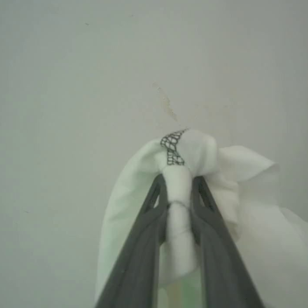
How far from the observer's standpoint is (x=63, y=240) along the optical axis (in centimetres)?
49.4

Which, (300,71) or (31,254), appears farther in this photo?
(31,254)

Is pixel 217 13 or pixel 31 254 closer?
pixel 217 13

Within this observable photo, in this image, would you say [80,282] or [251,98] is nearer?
[251,98]

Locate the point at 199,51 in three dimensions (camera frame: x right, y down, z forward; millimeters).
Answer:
(89, -202, 416)

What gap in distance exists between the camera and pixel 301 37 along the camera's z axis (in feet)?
1.364

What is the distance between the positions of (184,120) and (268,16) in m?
0.280

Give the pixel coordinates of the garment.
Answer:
(257, 224)

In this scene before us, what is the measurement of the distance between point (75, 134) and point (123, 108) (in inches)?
4.10

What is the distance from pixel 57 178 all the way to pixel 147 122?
210 millimetres

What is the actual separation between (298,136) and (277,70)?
0.161 m

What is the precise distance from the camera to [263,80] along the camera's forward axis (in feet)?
1.417

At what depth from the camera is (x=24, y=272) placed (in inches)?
20.06

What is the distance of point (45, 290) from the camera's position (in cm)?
52.3

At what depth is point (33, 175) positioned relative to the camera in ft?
1.496

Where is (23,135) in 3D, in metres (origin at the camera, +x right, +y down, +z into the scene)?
(-0.240, -0.035, 0.436)

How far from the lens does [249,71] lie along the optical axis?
427 millimetres

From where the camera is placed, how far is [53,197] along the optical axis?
470mm
